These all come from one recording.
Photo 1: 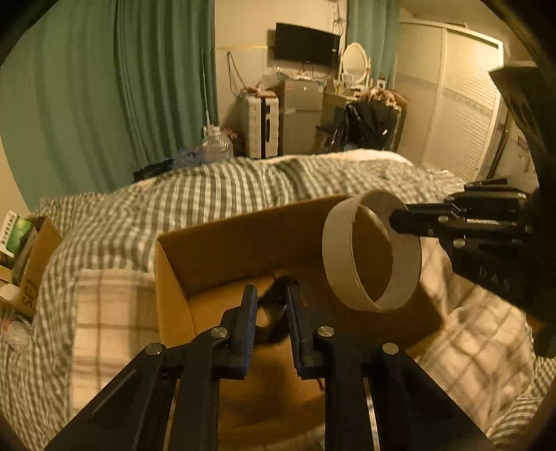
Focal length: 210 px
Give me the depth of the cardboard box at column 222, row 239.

21.3 centimetres

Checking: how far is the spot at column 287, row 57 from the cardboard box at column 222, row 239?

222.1 centimetres

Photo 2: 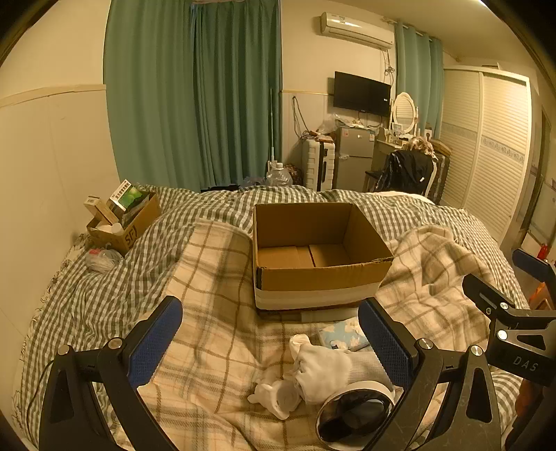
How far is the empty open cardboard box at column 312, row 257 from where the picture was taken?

45.3 centimetres

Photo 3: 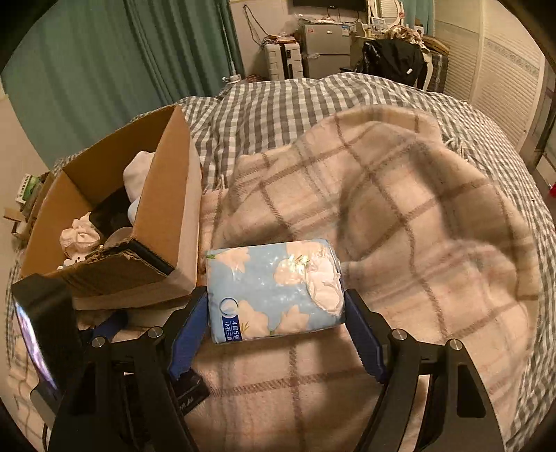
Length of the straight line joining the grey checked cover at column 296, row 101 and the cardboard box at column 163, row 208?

22.8 centimetres

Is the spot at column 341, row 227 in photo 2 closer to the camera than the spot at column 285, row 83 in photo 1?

yes

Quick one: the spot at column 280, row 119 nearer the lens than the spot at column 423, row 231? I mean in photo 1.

no

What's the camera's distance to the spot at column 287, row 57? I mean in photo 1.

153.5 centimetres

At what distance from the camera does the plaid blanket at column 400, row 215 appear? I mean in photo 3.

13.1 centimetres

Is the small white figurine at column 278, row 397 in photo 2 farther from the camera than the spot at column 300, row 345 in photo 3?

yes

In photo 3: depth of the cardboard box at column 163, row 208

14.0 centimetres

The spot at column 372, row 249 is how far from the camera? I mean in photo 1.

21.7 centimetres

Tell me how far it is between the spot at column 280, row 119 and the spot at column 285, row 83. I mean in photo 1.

35.1 centimetres

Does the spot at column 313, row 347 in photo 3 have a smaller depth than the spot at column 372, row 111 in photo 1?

yes

